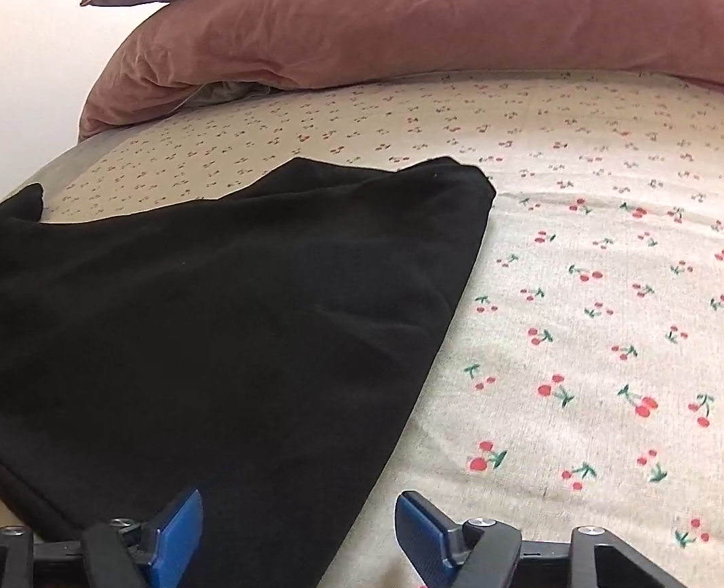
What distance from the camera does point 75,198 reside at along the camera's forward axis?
56.7 cm

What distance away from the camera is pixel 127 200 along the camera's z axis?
0.489 m

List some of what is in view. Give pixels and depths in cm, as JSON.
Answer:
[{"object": "pants", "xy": [198, 335], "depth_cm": 24.5}, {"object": "bed", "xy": [631, 281], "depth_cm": 22.6}]

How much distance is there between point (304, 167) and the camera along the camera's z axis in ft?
1.180

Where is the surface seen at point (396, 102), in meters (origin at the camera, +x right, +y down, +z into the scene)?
(0.042, -0.214, 0.529)

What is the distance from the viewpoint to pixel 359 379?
204 mm

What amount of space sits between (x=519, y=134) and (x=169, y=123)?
546mm

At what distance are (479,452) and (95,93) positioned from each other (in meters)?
0.937

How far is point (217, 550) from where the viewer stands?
14.8 cm

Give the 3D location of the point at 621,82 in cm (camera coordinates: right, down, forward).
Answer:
(30.6, -25.7, 49.3)

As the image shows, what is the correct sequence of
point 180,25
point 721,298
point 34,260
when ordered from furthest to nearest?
point 180,25 → point 34,260 → point 721,298

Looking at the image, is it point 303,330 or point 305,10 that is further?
point 305,10

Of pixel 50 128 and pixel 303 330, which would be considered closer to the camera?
pixel 303 330

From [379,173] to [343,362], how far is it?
17.0cm

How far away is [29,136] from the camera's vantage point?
1.122m

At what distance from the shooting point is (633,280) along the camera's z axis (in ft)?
0.744

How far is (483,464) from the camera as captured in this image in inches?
6.52

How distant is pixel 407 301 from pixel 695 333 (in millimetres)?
137
